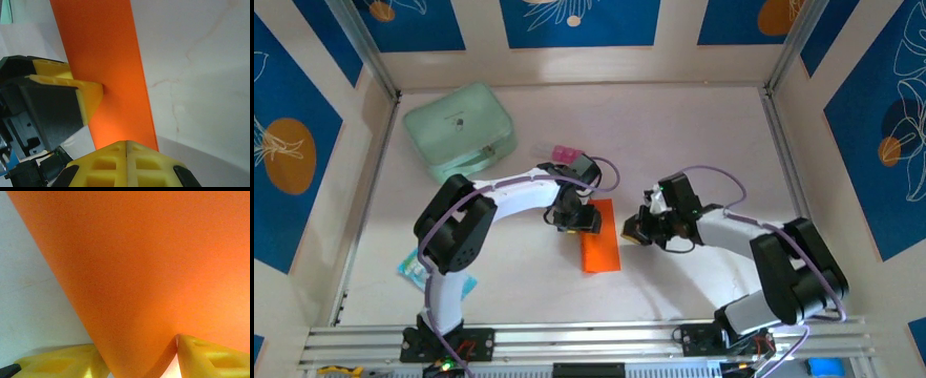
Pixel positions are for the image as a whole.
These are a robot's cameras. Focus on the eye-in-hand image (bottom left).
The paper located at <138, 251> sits 5.1 cm from the gripper's fingertips.
